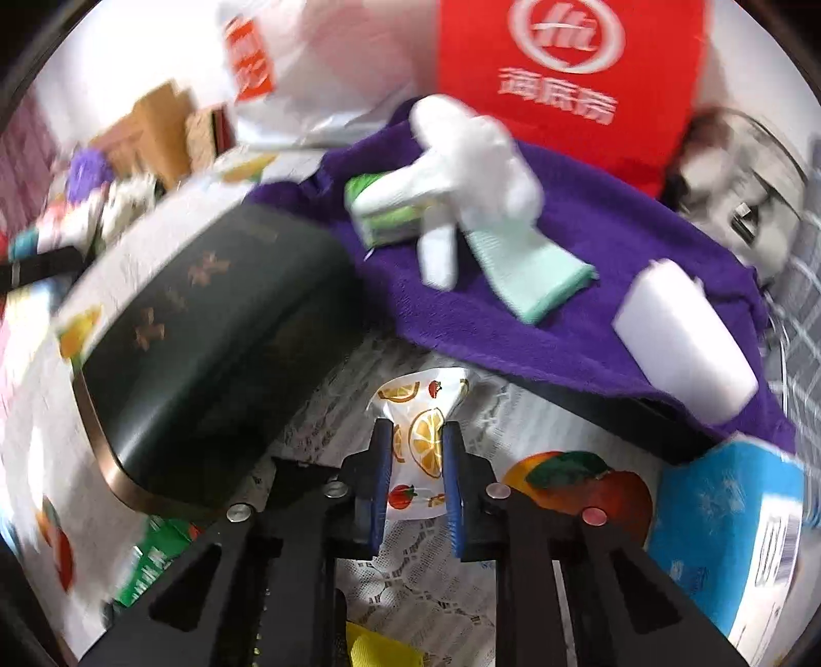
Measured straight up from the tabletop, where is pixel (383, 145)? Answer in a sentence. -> It's 2.5 centimetres up.
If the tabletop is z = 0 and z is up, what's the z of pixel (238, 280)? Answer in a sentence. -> It's 6.2 centimetres up.
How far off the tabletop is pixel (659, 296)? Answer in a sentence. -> It's 5.0 centimetres up.
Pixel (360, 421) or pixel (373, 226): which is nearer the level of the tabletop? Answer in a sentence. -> It's pixel (360, 421).
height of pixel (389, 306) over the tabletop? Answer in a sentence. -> Its height is 2.7 centimetres.
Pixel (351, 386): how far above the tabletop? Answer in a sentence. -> Its height is 0.0 centimetres.
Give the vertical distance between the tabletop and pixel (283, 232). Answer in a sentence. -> It's 6.2 centimetres up.
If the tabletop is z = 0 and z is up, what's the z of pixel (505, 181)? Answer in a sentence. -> Its height is 5.5 centimetres.
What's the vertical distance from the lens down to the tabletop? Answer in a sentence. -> The camera is at 13.2 centimetres.
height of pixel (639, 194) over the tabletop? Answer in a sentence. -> It's 3.0 centimetres up.
